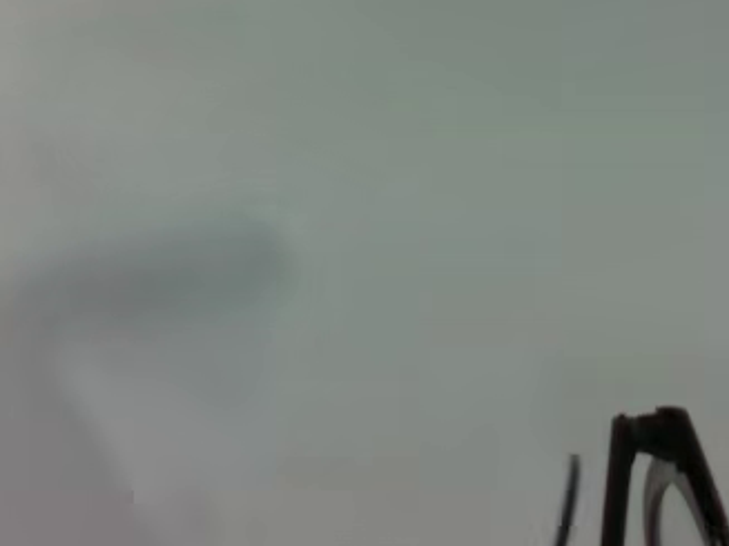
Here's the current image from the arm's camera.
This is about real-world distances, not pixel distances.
Quick check: how far is point <199, 99> from point <665, 397>?
~23.2 centimetres
What's the camera depth reading for point <1, 152>?
~51.8 centimetres
Straight-line distance, point <206, 422> to point <504, 386>?
~9.3 centimetres
So how far away from us is point <206, 422> in this picture?
~41.4 centimetres
From this vantage point, how far off is point <199, 99>?
~55.1 centimetres
I want to know how far point <598, 326> is from the camera.
~45.2 centimetres
Find the distance between point <665, 397> and the camera.
~42.8 centimetres
Distance of point <598, 326> relative to point <511, 199>?
~7.5 centimetres
